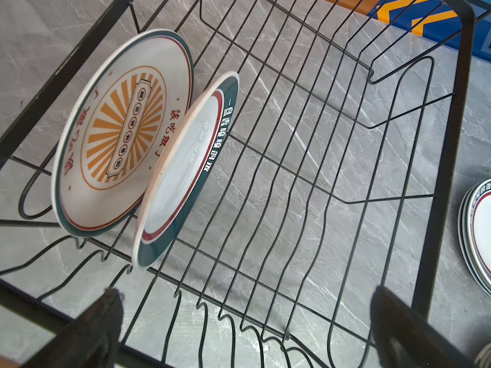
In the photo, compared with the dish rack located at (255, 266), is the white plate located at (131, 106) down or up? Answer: up
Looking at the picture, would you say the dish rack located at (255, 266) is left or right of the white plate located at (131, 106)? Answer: right
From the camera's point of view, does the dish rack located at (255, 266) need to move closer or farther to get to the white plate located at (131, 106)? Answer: closer
